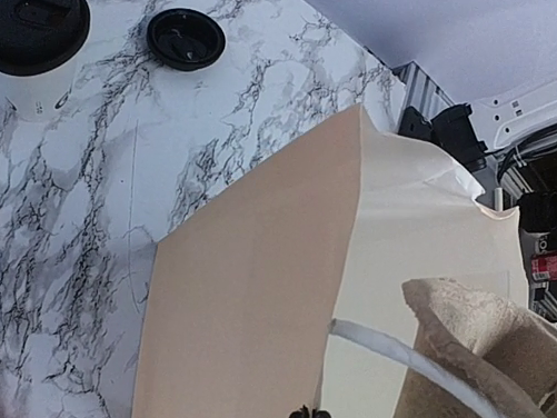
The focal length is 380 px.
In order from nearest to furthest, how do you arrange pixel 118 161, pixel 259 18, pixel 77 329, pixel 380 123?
pixel 77 329 < pixel 118 161 < pixel 259 18 < pixel 380 123

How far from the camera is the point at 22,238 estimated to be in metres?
0.277

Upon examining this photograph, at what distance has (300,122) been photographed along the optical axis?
452 mm

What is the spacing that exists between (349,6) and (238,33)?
0.248 metres

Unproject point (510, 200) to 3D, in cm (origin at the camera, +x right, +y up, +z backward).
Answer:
(47.0, 2.3, -66.2)

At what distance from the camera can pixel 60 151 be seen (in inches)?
12.23

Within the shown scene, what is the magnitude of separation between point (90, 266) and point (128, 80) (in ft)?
0.630

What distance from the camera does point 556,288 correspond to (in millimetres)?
693

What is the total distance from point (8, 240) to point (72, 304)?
0.081 m

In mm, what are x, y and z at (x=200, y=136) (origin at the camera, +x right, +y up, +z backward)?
(-82, 76, -384)

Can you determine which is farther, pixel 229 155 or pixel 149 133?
pixel 229 155

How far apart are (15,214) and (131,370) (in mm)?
173

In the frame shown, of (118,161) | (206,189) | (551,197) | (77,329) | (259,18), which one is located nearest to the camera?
(77,329)

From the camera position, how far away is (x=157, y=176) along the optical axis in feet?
1.156

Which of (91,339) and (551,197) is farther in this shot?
(551,197)

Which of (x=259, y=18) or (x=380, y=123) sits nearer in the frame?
(x=259, y=18)

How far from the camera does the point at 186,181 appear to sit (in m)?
0.365

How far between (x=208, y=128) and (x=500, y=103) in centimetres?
32.8

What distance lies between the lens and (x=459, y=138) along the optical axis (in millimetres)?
420

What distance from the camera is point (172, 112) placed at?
0.375 meters

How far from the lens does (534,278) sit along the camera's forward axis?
25.95 inches

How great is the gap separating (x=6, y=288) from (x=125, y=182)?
14.7cm

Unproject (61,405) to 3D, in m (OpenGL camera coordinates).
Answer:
(-0.190, -0.163, -0.255)
